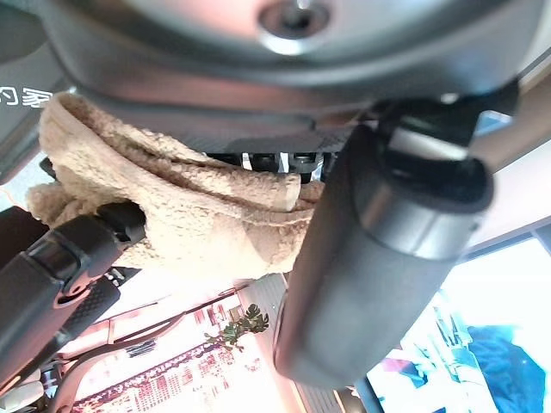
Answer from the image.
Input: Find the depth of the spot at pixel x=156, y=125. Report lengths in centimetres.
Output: About 7 cm
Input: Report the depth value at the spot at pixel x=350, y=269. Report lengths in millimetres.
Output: About 65 mm
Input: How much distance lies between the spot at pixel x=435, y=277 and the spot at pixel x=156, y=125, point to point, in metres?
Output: About 0.08 m
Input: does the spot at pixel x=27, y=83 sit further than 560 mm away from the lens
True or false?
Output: False
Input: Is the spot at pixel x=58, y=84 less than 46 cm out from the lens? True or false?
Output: True
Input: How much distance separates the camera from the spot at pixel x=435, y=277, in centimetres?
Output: About 6 cm
